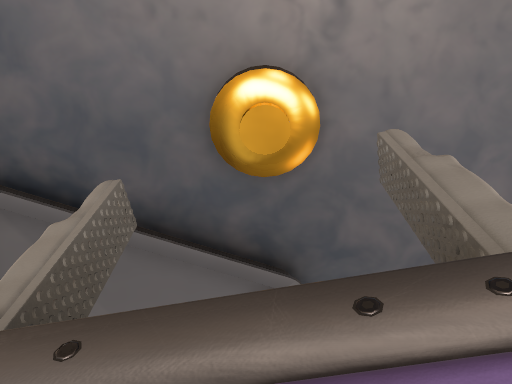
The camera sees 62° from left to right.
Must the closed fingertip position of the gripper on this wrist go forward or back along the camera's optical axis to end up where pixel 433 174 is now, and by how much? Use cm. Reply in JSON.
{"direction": "back", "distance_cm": 5.7}

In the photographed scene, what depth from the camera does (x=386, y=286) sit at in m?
0.071

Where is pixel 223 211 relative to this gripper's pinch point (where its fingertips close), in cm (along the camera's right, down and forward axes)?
(-2.8, 2.3, 21.1)

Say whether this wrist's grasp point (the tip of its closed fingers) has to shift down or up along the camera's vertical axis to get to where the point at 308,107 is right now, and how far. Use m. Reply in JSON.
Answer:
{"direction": "up", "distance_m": 0.062}

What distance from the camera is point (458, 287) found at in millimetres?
67

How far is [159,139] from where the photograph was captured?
14.50 inches

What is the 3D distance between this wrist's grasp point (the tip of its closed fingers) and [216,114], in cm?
16.3

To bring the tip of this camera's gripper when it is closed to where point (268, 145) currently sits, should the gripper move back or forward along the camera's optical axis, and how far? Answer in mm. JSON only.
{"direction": "forward", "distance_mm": 149}

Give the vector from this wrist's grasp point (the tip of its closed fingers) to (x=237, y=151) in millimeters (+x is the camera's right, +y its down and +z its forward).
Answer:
(-13, -28, 160)

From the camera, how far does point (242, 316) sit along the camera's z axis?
0.232ft

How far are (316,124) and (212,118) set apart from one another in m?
0.084

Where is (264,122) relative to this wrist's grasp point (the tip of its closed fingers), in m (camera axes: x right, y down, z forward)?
(0.009, -0.049, 0.142)

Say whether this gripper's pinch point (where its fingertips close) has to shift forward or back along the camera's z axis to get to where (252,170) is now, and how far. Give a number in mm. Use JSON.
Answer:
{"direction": "forward", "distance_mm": 169}

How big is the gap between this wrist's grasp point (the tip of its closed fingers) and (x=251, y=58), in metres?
0.186

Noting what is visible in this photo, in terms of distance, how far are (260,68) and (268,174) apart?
0.087 m

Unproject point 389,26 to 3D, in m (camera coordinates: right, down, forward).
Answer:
(0.104, -0.129, 0.330)

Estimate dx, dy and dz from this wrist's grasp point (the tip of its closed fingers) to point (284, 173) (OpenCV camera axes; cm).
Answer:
(2.8, -1.2, 19.5)

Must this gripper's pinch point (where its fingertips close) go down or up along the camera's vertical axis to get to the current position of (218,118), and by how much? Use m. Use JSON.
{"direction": "up", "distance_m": 0.054}

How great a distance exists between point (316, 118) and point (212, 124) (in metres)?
0.084

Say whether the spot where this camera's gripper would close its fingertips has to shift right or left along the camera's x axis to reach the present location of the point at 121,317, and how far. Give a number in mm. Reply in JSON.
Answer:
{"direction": "left", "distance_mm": 22}
